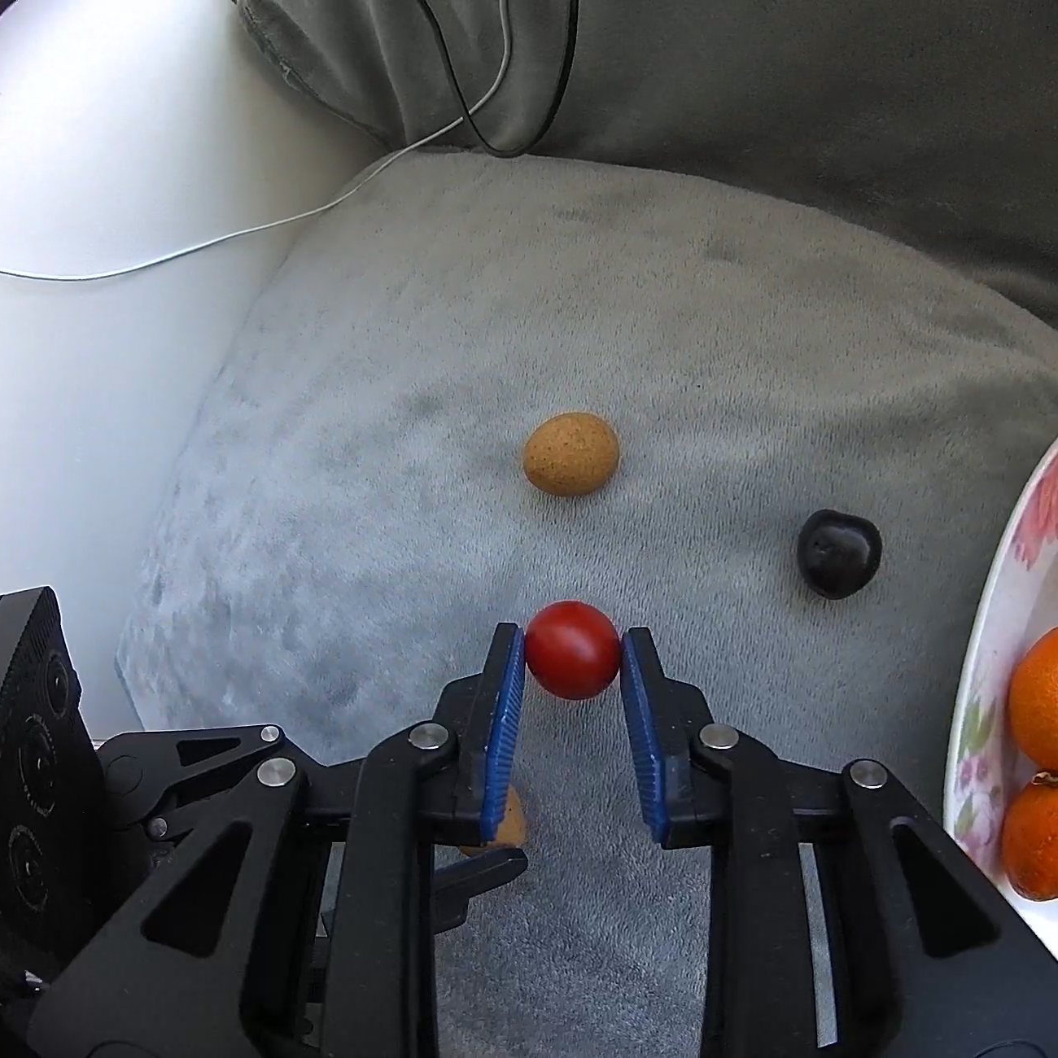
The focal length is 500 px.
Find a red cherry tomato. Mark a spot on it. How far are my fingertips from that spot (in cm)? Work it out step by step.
Where the fingertips would meet: at (570, 651), depth ≈ 12.9 cm
Red cherry tomato: at (572, 649), depth ≈ 11.6 cm
Forward = object depth − fingertip depth = 11.6 − 12.9 = -1.3 cm
Right of the fingertips ≈ 0.0 cm
Down from the fingertips ≈ -0.4 cm
Distance = √(forward² + right² + down²) = √((-1.3)² + 0.0² + (-0.4)²) = 1.4 cm
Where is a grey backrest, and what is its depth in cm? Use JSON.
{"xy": [808, 123], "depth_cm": 13.4}
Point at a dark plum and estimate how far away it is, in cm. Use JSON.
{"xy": [838, 554], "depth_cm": 11.8}
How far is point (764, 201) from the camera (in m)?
0.17
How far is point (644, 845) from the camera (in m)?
0.13
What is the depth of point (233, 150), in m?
0.22
